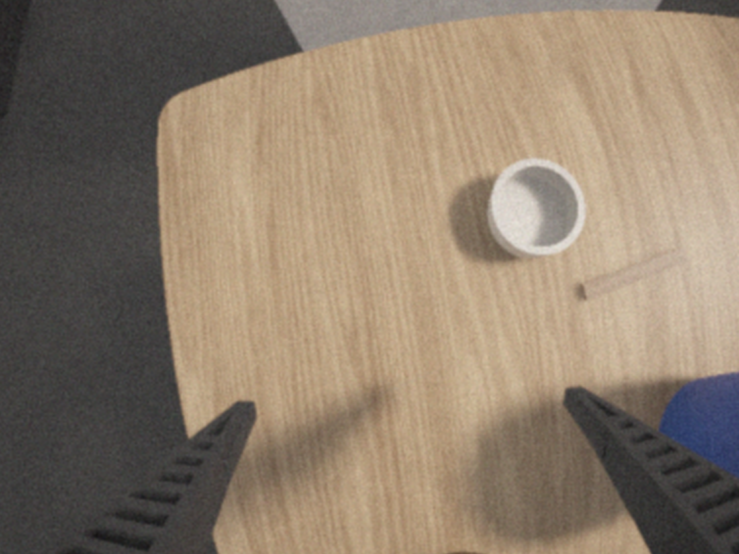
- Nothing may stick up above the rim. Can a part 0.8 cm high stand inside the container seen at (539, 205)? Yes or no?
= yes
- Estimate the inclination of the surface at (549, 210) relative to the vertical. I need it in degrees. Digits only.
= 90
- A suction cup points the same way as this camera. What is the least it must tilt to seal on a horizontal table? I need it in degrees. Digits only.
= 10
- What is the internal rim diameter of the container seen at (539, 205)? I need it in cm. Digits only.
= 3.7
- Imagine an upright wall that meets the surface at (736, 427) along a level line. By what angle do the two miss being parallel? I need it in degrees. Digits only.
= 4
